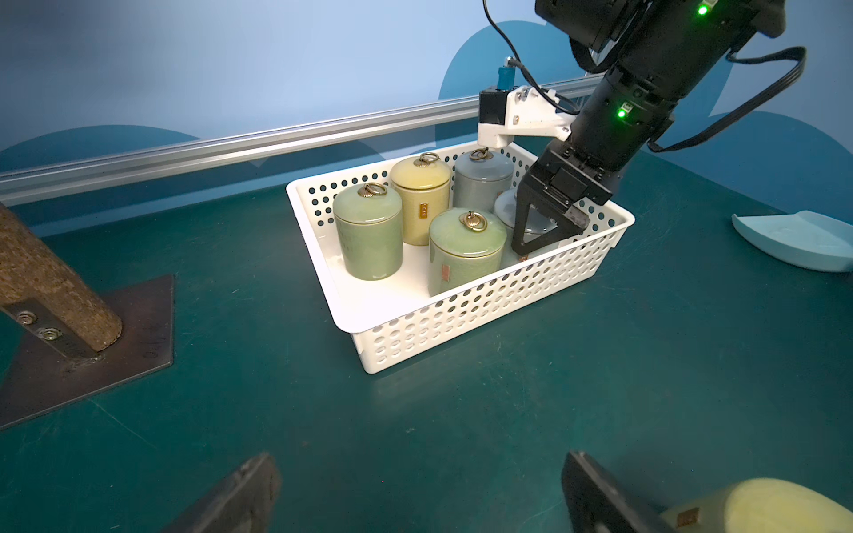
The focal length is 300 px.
To tow the plate at (138,332) toward the nearer side edge of the picture, do you pull it right?
=> no
Should a planner that only sees the right half of the picture be able to grasp the plate at (138,332)?
=> no
